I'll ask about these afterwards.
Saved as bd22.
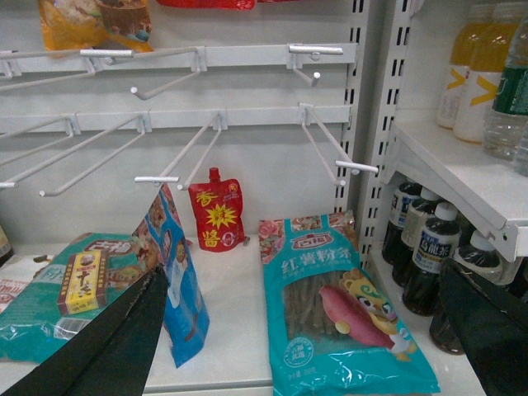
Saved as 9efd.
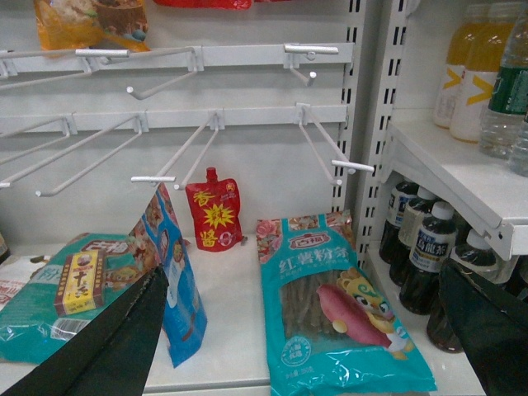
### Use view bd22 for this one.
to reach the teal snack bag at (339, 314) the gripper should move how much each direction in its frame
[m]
0.090 m right, 0.298 m down, 0.248 m forward

